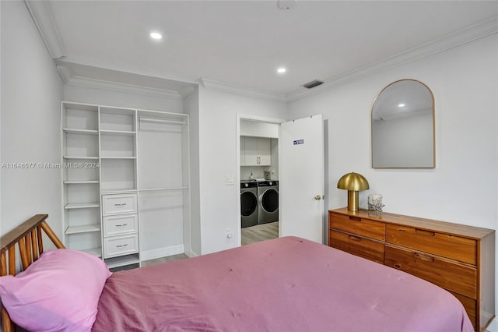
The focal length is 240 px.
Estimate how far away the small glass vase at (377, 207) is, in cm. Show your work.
Edges: (376, 194), (376, 216)
Real size ~ 24.2 cm
Size in pixels = 216 - 194 = 22 px
Distance from the camera = focal length * real size / size in pixels = 240 * 24.2 / 22 = 264.0 cm
